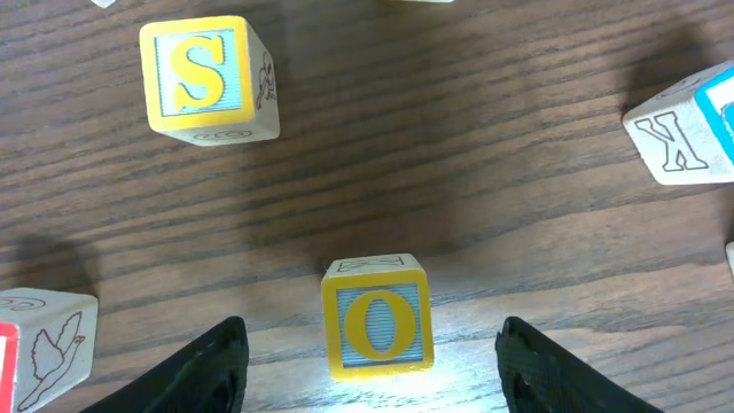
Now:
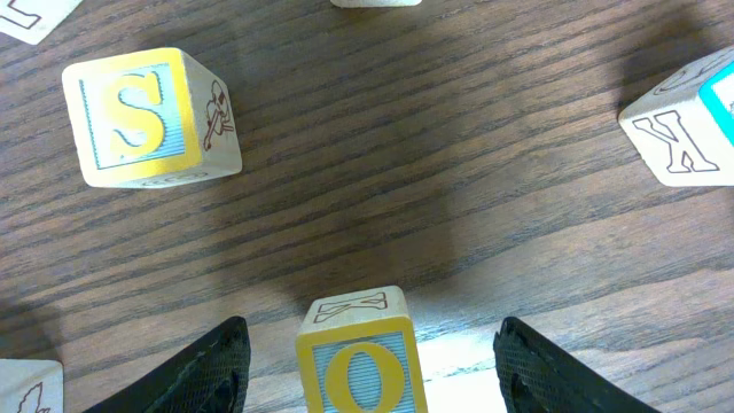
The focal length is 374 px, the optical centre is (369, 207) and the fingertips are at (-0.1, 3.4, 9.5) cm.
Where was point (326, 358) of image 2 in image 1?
[347, 302]
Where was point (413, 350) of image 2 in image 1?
[425, 302]
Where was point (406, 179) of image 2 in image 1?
[426, 158]
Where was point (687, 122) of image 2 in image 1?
[683, 122]
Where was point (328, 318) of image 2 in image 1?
[350, 269]
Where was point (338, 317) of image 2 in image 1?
[360, 268]
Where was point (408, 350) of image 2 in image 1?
[421, 301]
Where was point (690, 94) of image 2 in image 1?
[687, 97]
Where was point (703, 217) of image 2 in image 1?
[693, 216]
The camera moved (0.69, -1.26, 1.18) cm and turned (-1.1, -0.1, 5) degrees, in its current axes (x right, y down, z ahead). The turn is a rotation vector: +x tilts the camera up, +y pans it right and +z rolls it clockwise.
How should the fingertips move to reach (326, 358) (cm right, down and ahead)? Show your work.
Same point in image 1: (347, 302)
Lens distortion: small
Without the rotation = (347, 302) rotated by (1.1, 0.1, -5) degrees = (356, 296)
Disparity in y = 296 - 358 = -62 px
Pixels from centre = 296 - 207 = 89 px
Depth = (focal length · move down - pixels from centre · move ahead) / disparity = (374 · (-1.26) - 89 · 1.18) / (-62) = (-471.24 - 105.02) / (-62) = -576.26 / (-62) = 9.3 cm
Right of the camera = (x - centre x) · depth / focal length = (326 - 369) · 9.3 / 374 = -1.1 cm
Down from the camera = (y - centre y) · depth / focal length = (358 - 207) · 9.3 / 374 = 3.8 cm
From the fingertips = (right, down, depth) - fingertips = (-1.1, 3.8, 9.3) - (-0.1, 3.4, 9.5) = (-1.0, 0.4, -0.2) cm
Between the fingers? yes
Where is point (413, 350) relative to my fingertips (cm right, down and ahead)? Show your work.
Same point in image 1: (425, 302)
Lens distortion: small
Without the rotation = (425, 302) rotated by (1.1, 0.1, -5) degrees = (433, 289)
Disparity in y = 289 - 350 = -61 px
Pixels from centre = 289 - 207 = 82 px
Depth = (focal length · move down - pixels from centre · move ahead) / disparity = (374 · (-1.26) - 82 · 1.18) / (-61) = (-471.24 - 96.76) / (-61) = -568 / (-61) = 9.3 cm
Right of the camera = (x - centre x) · depth / focal length = (413 - 369) · 9.3 / 374 = 1.1 cm
Down from the camera = (y - centre y) · depth / focal length = (350 - 207) · 9.3 / 374 = 3.6 cm
From the fingertips = (right, down, depth) - fingertips = (1.1, 3.6, 9.3) - (-0.1, 3.4, 9.5) = (1.2, 0.2, -0.2) cm
Between the fingers? yes
